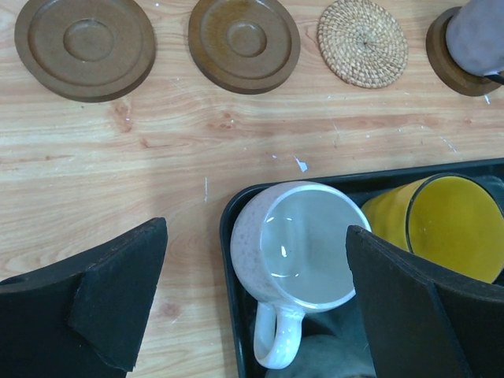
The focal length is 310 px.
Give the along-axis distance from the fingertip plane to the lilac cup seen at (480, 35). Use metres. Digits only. 0.241
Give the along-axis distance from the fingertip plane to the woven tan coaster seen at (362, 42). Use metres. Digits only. 0.256
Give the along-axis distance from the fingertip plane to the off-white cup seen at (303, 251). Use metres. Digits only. 0.052
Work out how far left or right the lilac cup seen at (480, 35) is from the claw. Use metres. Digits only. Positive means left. -0.221
